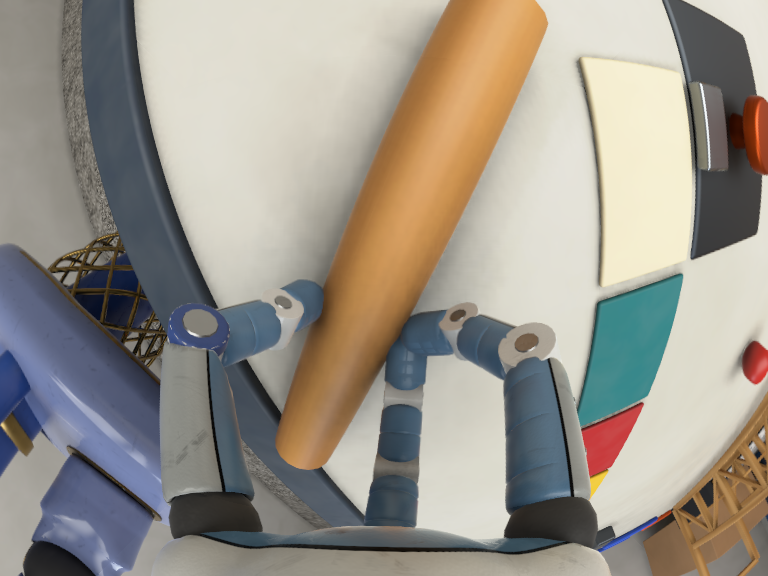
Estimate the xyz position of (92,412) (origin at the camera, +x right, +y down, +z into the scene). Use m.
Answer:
(-0.244, 0.104, 0.145)

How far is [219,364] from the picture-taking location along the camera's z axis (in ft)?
0.21

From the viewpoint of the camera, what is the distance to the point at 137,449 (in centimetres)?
16.3

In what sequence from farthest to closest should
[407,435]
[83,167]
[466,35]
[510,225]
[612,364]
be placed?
[83,167] → [612,364] → [510,225] → [407,435] → [466,35]

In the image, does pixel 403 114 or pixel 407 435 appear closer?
pixel 403 114

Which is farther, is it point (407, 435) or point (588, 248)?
point (588, 248)

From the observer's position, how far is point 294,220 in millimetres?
136

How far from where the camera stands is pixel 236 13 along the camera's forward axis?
0.09 m

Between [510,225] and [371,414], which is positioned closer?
[510,225]

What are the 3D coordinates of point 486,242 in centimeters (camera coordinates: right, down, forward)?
(5.0, -2.2, 13.9)

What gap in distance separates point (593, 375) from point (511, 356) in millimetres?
159

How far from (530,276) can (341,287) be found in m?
0.10

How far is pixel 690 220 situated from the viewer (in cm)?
11.9

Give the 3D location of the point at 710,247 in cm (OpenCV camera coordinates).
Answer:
(25.3, -3.1, 12.6)

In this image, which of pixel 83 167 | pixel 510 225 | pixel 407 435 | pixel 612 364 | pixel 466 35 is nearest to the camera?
pixel 466 35

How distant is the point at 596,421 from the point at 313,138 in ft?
1.01

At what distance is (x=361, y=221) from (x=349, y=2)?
0.11m

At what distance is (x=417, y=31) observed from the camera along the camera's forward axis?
0.10 meters

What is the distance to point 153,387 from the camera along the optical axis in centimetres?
21.6

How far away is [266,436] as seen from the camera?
196 mm

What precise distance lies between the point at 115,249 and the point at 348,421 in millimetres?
532

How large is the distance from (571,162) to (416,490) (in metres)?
0.16

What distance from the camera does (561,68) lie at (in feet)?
0.32
